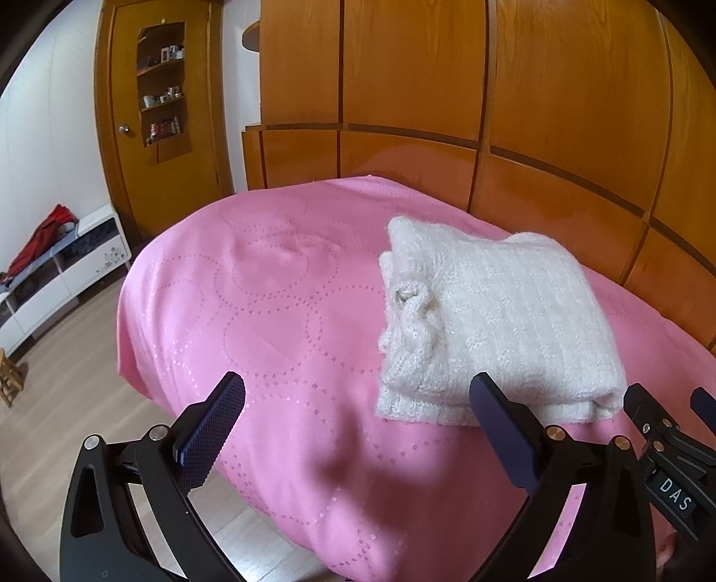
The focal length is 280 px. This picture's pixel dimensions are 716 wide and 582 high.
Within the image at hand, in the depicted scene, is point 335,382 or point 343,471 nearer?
point 343,471

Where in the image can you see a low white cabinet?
[67, 269]

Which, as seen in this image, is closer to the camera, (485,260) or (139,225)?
(485,260)

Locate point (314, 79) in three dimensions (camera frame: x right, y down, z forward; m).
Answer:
(-0.104, -0.535, 0.524)

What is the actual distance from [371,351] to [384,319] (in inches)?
1.55

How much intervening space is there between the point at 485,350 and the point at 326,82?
26.48 inches

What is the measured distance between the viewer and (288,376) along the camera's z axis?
0.20 metres

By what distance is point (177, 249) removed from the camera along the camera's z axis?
32.4 cm

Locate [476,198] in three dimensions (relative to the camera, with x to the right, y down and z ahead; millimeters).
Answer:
(245, -196, 497)

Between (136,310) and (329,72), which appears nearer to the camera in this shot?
(136,310)

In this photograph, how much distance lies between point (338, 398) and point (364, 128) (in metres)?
0.58

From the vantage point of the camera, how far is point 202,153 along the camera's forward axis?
1.46m

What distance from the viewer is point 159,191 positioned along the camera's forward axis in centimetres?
136.6

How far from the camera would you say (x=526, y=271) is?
0.645 ft

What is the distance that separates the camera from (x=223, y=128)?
4.805 feet

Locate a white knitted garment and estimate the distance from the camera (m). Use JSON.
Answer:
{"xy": [497, 323], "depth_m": 0.162}

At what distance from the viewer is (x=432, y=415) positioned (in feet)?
0.54

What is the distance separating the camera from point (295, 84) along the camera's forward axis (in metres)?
0.56

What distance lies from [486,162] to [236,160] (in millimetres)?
1721

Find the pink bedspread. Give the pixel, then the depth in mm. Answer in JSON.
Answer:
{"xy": [269, 305], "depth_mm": 257}
